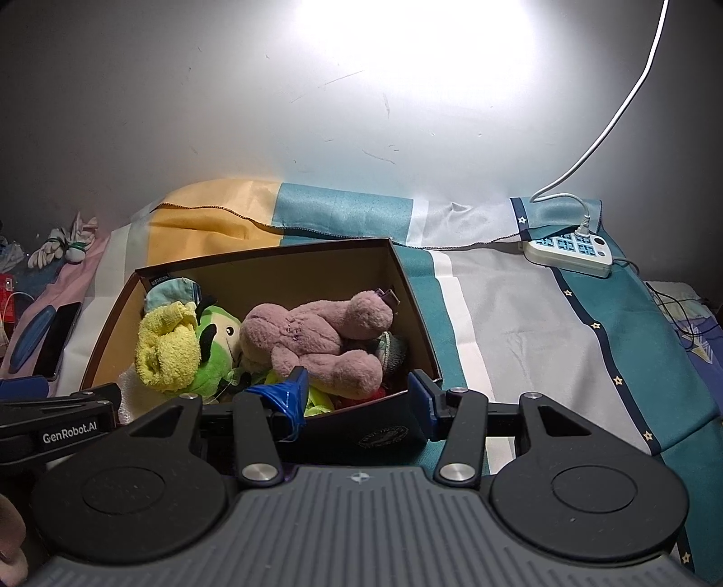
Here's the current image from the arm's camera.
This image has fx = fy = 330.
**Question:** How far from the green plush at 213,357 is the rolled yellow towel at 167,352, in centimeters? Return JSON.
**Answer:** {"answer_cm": 6.4}

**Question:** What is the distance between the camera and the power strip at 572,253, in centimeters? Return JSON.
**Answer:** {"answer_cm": 48.8}

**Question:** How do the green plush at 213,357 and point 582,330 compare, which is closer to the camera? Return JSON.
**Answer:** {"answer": "green plush at 213,357"}

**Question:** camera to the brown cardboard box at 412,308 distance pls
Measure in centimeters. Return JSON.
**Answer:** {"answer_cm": 31.1}

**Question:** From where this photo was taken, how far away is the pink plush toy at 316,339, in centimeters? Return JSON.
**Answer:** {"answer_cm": 29.6}

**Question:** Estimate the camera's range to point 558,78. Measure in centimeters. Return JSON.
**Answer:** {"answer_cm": 43.4}

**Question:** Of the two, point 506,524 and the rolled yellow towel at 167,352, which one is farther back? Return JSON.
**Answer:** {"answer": "rolled yellow towel at 167,352"}

